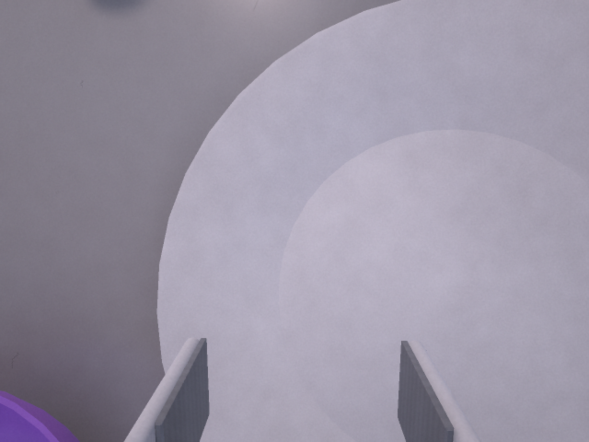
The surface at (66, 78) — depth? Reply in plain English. 238 mm.
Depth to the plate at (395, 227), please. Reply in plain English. 181 mm or so.
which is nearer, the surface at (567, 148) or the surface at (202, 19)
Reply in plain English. The surface at (567, 148), it seems.
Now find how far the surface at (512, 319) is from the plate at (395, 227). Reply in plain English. Just about 60 mm.
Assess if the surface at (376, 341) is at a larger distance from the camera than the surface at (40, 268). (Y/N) N
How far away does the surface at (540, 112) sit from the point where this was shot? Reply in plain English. It's about 167 mm away.
